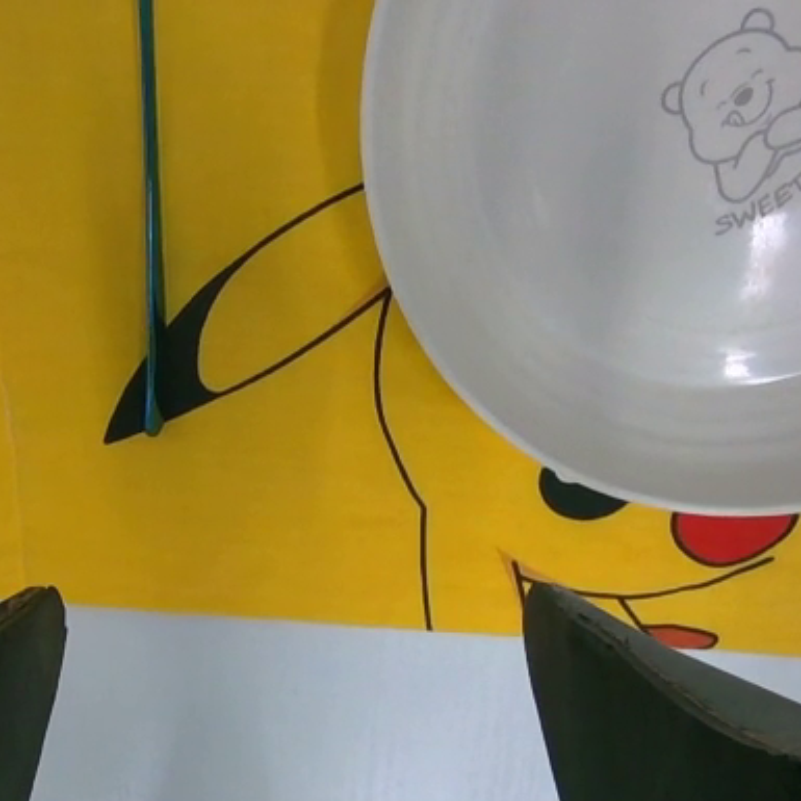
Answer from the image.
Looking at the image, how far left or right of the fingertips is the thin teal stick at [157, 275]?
Probably 40 millimetres to the left.

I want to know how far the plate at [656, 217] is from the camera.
212 millimetres from the camera.

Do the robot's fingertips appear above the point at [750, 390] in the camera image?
No.

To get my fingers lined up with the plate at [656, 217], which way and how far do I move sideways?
Maybe 96 millimetres to the right.

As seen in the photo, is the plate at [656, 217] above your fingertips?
Yes.

